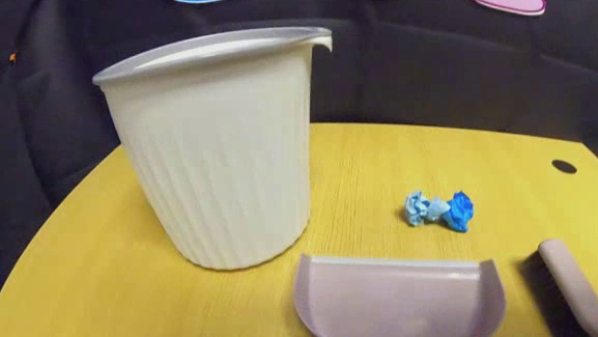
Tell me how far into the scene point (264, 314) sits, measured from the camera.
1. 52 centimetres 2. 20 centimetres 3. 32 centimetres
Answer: 3
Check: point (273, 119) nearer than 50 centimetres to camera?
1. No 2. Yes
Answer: 2
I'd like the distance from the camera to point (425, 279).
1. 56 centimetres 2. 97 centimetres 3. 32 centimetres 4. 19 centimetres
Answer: 3
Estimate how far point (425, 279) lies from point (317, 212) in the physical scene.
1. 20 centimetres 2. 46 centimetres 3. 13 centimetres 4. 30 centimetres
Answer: 1
